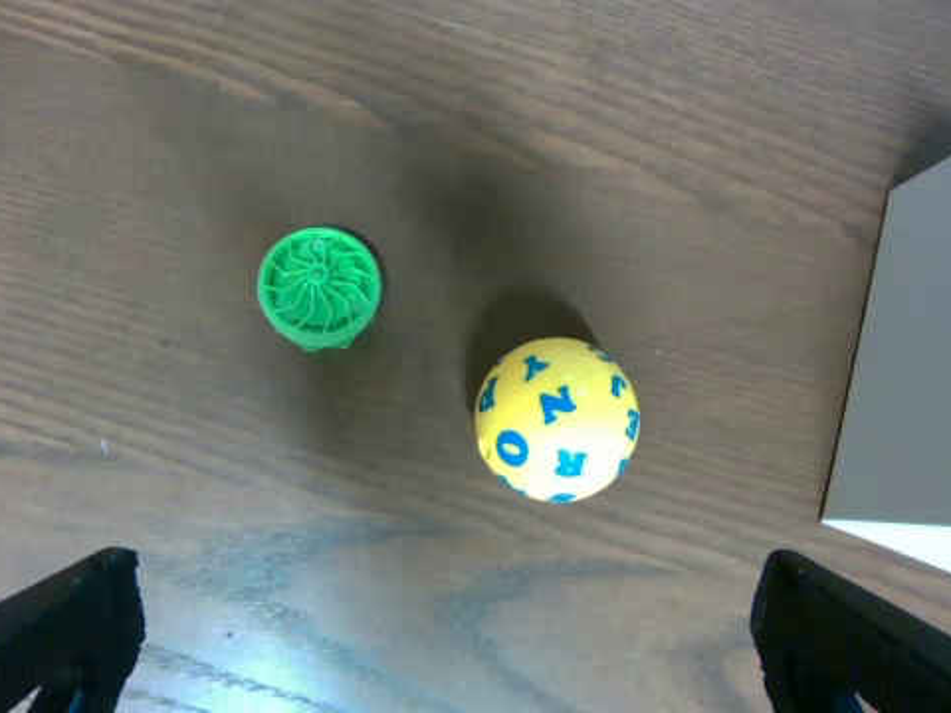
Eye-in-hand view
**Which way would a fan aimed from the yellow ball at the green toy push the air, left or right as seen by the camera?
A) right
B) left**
B)

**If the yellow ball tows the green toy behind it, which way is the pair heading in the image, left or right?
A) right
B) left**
A)

